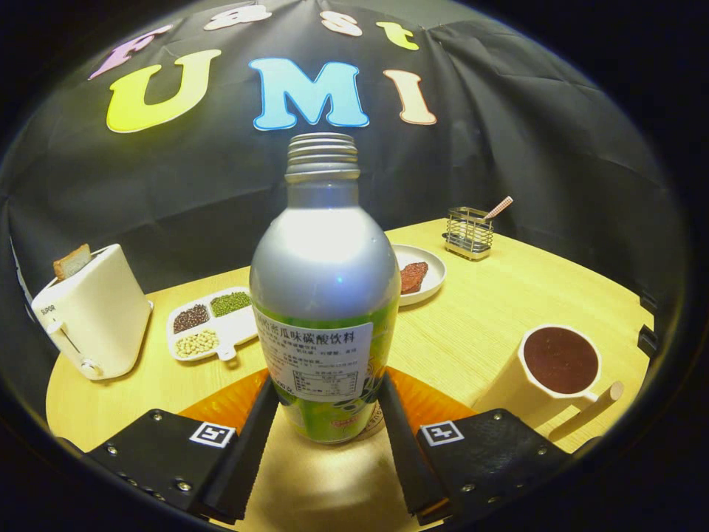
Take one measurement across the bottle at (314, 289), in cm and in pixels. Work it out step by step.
Real size ~ 5.7 cm
Opposite edges: (252, 301), (398, 273)
Apparent size = sqrt((398 - 252)**2 + (301 - 273)**2) = 149 px
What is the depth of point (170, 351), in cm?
24.4
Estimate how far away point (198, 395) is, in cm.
19.7
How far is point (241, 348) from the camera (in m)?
0.272
